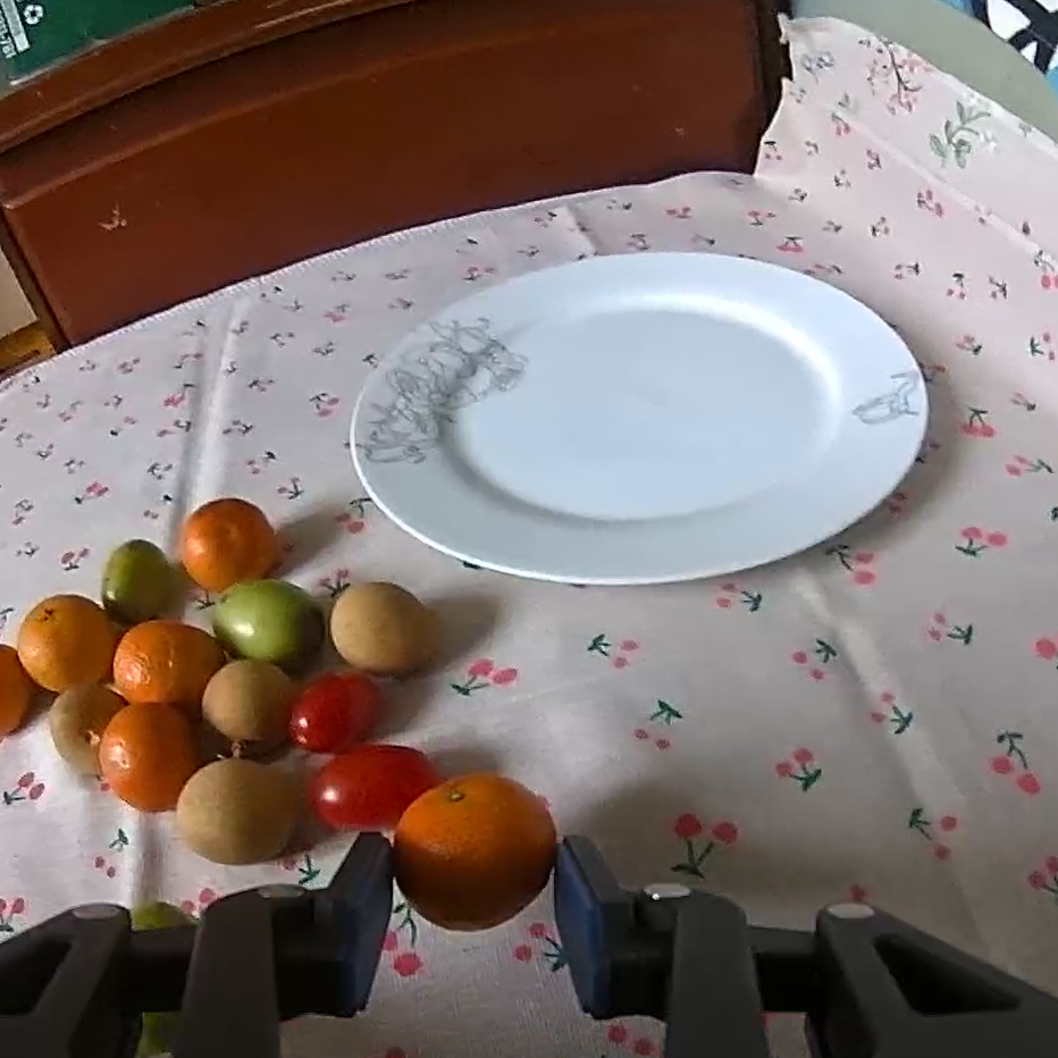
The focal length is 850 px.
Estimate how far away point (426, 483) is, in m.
0.277
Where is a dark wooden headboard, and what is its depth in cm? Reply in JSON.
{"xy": [438, 78], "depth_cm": 36.5}
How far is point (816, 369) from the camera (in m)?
0.283
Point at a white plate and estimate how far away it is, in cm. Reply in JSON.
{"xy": [653, 417], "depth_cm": 28.6}
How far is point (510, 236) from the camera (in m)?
0.412
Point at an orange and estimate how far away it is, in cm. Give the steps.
Location: (477, 842)
Opposite edges: (416, 907), (530, 793)
Size in pixels = √((530 − 416)² + (907 − 793)²) = 161 px
True size ≈ 2.7 cm
Depth = focal length × true size / size in pixels = 850 × 2.7 / 161 = 14.3 cm
